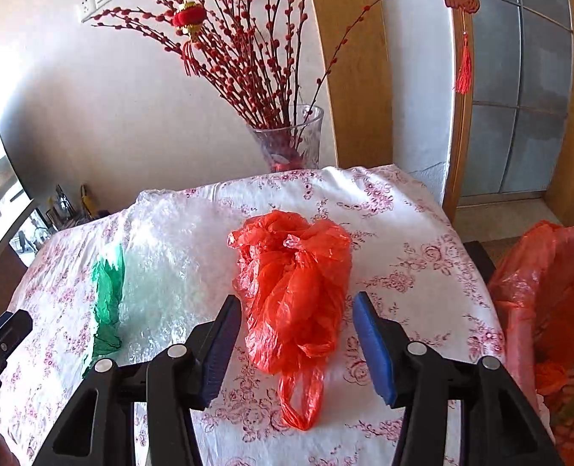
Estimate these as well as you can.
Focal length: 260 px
**Tell me how far into the scene the spot at pixel x=204, y=297 sits, measured from the camera. In cm, please. Return JSON.**
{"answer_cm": 18.1}

**How far off is the spot at pixel x=341, y=48 from whoever took this picture? In cm, please. Return JSON.**
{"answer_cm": 49.7}

**Camera distance of the spot at pixel x=128, y=274? In cm, please. Return JSON.**
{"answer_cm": 20.2}

**Tell me the distance from the viewpoint to the spot at pixel x=393, y=355. In cm, please. Return JSON.**
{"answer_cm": 7.2}

